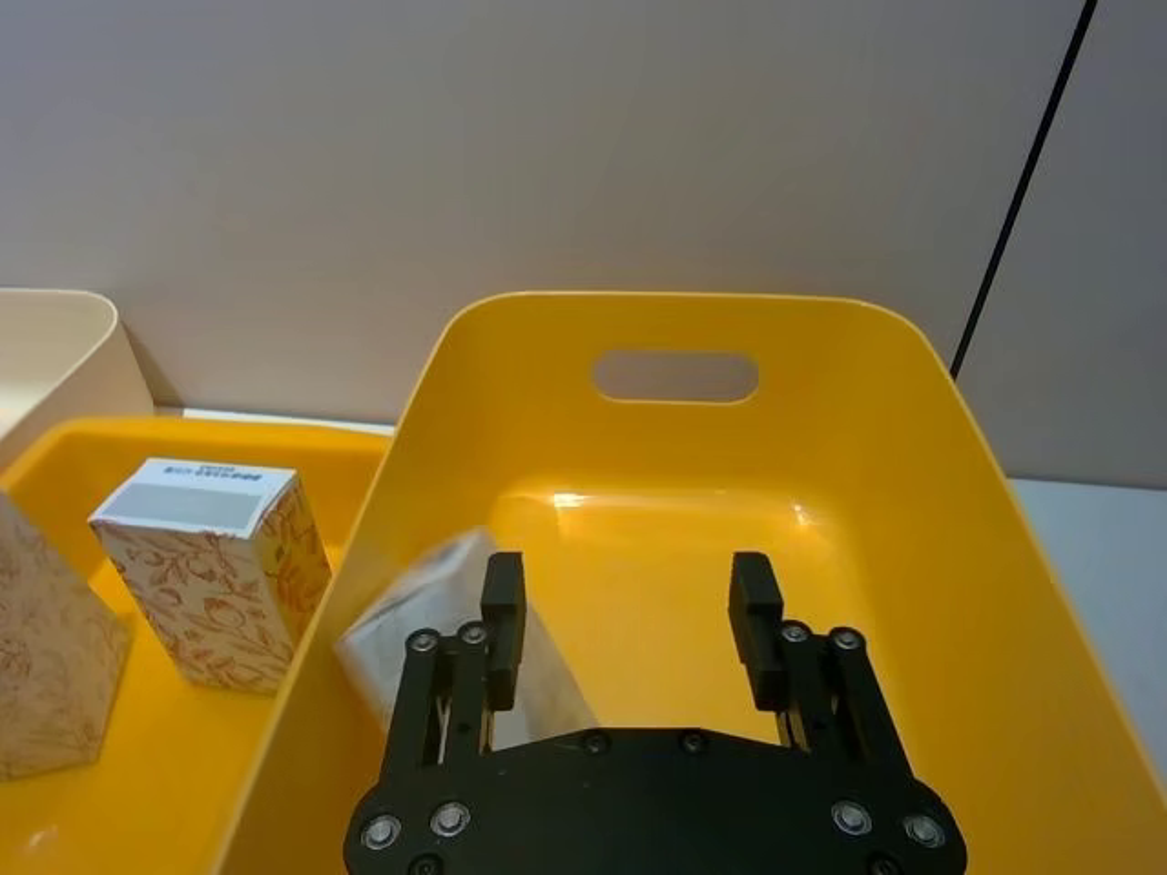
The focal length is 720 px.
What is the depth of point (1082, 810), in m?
0.18
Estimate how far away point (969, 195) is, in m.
0.30
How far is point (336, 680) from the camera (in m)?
0.20
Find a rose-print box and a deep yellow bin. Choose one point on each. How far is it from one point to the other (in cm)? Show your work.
Rose-print box: pixel (216, 551), depth ≈ 24.6 cm
Deep yellow bin: pixel (852, 469), depth ≈ 34.6 cm
Gap in the image plane ≈ 25.8 cm
Depth gap = 34.6 - 24.6 = 10.0 cm
Distance = √(gap in the image plane² + depth gap²) = √(25.8² + 10.0²) = 27.7 cm
